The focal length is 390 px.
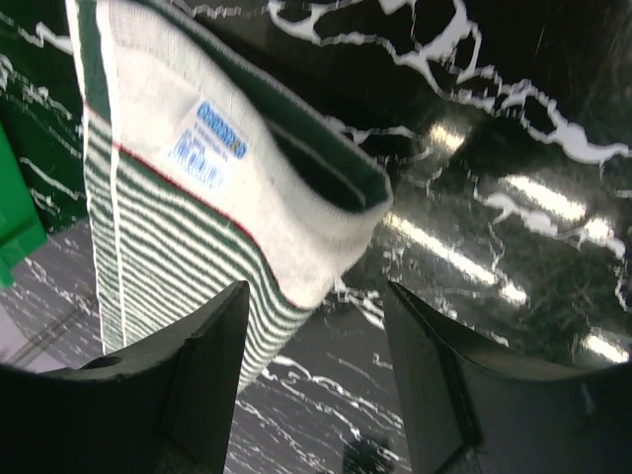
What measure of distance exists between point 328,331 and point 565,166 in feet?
0.593

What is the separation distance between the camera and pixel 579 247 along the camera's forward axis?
0.147 m

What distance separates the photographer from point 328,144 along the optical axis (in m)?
0.164

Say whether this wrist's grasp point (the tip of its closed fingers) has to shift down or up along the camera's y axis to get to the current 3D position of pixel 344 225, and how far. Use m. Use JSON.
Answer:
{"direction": "up", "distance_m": 0.025}

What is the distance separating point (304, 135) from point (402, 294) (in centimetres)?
8.1

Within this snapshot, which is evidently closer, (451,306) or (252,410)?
(451,306)

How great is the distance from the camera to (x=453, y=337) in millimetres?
90

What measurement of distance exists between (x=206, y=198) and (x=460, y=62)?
0.484ft

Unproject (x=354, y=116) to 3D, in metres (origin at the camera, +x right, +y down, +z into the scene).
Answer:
(0.014, -0.050, 0.156)

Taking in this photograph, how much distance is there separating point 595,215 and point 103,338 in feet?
2.001

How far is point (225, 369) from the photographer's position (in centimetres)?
11.3

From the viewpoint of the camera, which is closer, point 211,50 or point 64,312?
point 211,50

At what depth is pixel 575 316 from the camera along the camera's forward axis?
16.8 cm

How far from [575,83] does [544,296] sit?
93 mm

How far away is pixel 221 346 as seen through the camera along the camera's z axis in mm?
108

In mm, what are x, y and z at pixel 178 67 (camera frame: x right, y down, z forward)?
(-61, -75, 165)

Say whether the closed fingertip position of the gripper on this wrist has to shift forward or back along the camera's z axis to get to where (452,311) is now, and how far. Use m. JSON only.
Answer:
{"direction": "forward", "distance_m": 0.052}

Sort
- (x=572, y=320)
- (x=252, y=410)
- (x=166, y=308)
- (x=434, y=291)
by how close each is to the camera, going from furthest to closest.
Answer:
1. (x=252, y=410)
2. (x=166, y=308)
3. (x=434, y=291)
4. (x=572, y=320)

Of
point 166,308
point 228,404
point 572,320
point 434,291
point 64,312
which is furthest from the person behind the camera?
point 64,312

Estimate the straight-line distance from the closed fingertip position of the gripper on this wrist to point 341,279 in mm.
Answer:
79

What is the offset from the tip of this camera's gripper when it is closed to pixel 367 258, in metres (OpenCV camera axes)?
(0.027, -0.010, 0.055)

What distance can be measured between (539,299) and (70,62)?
272 mm

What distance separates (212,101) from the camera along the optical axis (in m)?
0.164

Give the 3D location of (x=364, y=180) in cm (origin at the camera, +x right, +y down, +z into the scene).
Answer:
(1.9, -2.6, 16.5)

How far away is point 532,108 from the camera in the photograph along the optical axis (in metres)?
0.124

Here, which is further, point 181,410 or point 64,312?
point 64,312

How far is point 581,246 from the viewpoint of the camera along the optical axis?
0.481 ft
